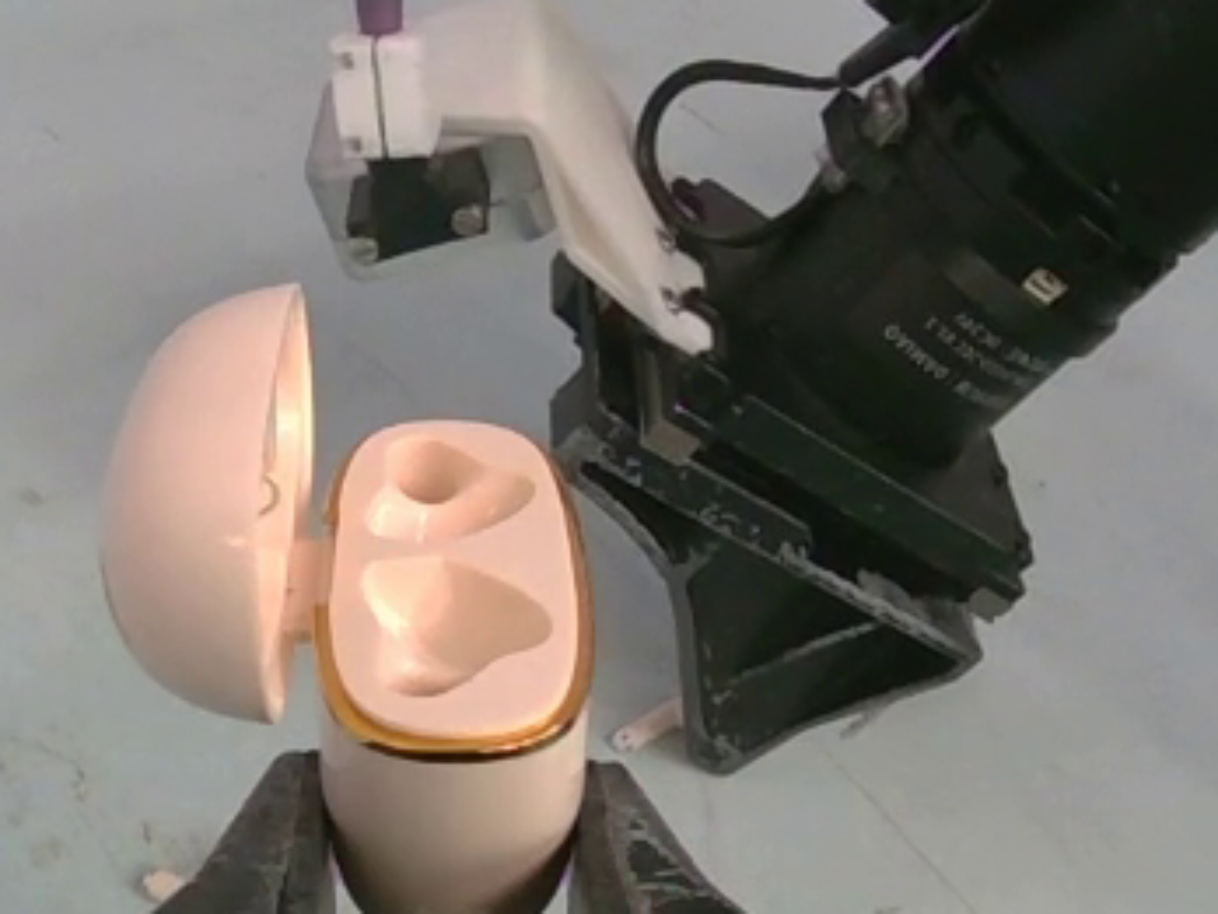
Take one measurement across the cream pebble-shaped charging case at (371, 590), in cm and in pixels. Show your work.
Actual size ≈ 5.2 cm
Opposite edges: (158, 352), (572, 813)
Apparent size = √((572 − 158)² + (813 − 352)²) = 620 px
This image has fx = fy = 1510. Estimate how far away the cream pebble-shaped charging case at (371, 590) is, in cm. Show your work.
Distance = focal length × actual size / apparent size = 1510 × 5.2 / 620 = 12.7 cm
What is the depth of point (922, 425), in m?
0.275
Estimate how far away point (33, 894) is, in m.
0.310
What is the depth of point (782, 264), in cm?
27.5
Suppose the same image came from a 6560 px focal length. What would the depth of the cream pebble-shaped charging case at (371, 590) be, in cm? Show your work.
Distance = focal length × actual size / apparent size = 6560 × 5.2 / 620 = 55.0 cm
